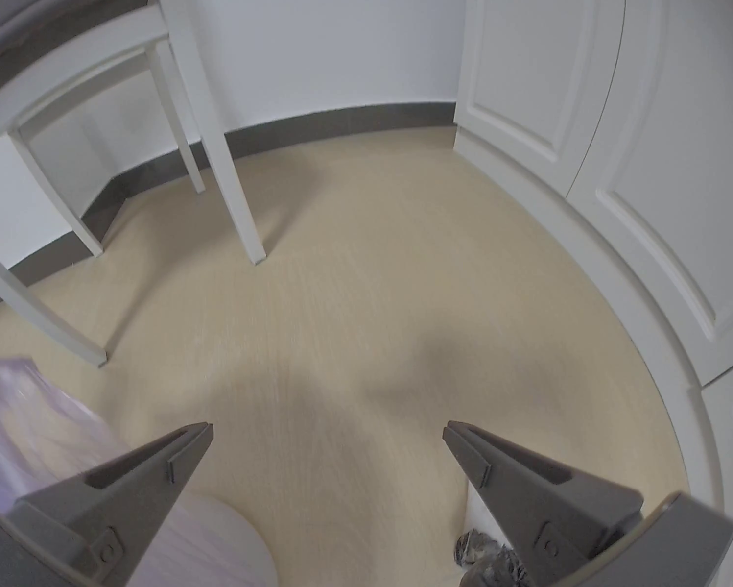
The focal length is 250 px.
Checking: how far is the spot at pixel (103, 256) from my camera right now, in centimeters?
42.7 centimeters, roughly.
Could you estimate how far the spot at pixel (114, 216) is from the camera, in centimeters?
That's 52.5 centimeters.
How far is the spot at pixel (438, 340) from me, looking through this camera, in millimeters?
Maybe 336 millimeters.
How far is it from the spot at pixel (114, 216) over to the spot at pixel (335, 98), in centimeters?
It comes to 77.6 centimeters.
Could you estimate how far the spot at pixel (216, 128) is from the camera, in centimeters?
Its depth is about 23.4 centimeters.
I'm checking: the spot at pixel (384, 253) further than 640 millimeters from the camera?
no
